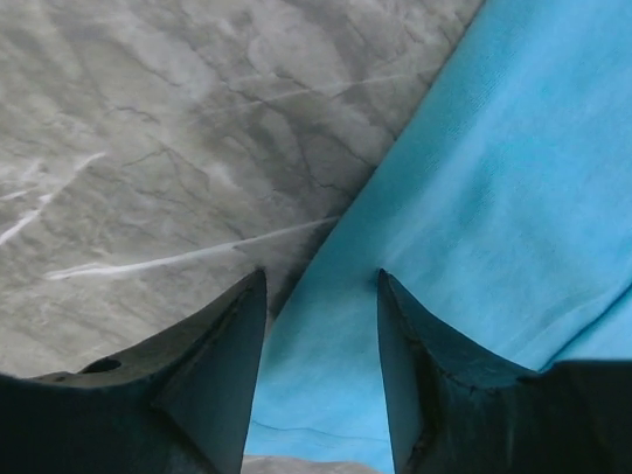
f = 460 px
**Question:** Say how far point x=453, y=201 is from point x=362, y=239.
(A) 30 mm
(B) 15 mm
**Answer:** (A)

**Question:** What's the 3D distance point x=6, y=14 to point x=92, y=35?
(A) 17 mm
(B) 31 mm
**Answer:** (A)

**Question:** Where along the depth axis is point x=362, y=239, counting from the camera?
(A) 307 mm
(B) 658 mm
(C) 143 mm
**Answer:** (C)

**Question:** distance camera point x=6, y=14
(A) 190 mm
(B) 52 mm
(C) 99 mm
**Answer:** (C)

**Question:** What's the camera's distance to point x=80, y=213?
(A) 130 mm
(B) 252 mm
**Answer:** (A)

**Question:** Which is further off, point x=453, y=206 or point x=536, y=280?
(A) point x=453, y=206
(B) point x=536, y=280
**Answer:** (B)

**Question:** How far is point x=453, y=201 from where the picture was taken?
(A) 76 mm
(B) 136 mm
**Answer:** (B)

**Question:** what is distance of point x=92, y=35 to the camera
(A) 103 mm
(B) 48 mm
(C) 219 mm
**Answer:** (A)

